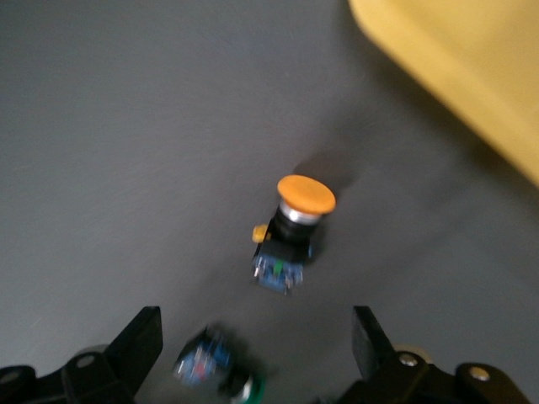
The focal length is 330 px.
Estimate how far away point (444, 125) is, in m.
0.205
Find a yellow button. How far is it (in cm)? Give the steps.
Location: (304, 194)
Endpoints: (278, 185), (335, 204)
Apparent size = √((335 − 278)² + (204 − 185)²) = 60 px
Actual size ≈ 3.9 cm
Distance = focal length × actual size ÷ apparent size = 330 × 3.9 ÷ 60 = 21.4 cm
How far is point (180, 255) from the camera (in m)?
0.267
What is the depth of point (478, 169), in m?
0.214
